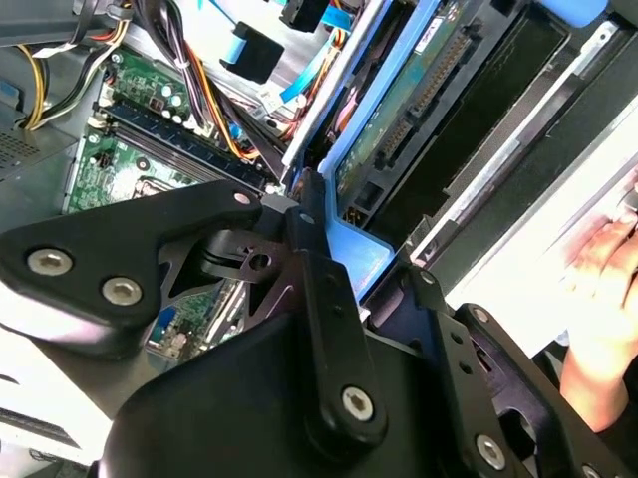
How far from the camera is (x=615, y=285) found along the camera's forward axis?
33.8cm

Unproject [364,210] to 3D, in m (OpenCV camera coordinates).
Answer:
(0.016, -0.009, 0.138)

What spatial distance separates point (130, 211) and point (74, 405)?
0.126 feet

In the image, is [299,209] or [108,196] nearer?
[299,209]

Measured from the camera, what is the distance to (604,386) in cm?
44.8

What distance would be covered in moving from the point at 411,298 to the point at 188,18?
27.9 centimetres

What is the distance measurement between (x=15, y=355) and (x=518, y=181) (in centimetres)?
17.7

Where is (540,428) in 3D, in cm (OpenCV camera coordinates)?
(5.1, 4.4, 8.9)

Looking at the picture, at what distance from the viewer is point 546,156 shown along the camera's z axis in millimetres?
163

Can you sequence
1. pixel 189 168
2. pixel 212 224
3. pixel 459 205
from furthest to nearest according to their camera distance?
pixel 189 168
pixel 459 205
pixel 212 224

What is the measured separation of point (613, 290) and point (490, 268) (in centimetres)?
10.3

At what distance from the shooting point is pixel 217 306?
1.141ft

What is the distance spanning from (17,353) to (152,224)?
3.2 cm

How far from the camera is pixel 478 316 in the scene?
0.379 feet

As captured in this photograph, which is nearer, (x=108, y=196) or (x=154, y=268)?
(x=154, y=268)

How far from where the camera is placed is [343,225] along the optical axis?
12.2 centimetres

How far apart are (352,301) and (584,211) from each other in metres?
0.37

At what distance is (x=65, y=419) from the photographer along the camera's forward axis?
2.57 inches

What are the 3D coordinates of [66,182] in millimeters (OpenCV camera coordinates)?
(-232, -50, 360)

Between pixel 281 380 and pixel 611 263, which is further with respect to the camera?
pixel 611 263

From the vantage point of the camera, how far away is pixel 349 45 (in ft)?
0.56

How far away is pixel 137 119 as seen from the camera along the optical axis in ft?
1.00

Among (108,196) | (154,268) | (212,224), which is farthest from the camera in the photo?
(108,196)
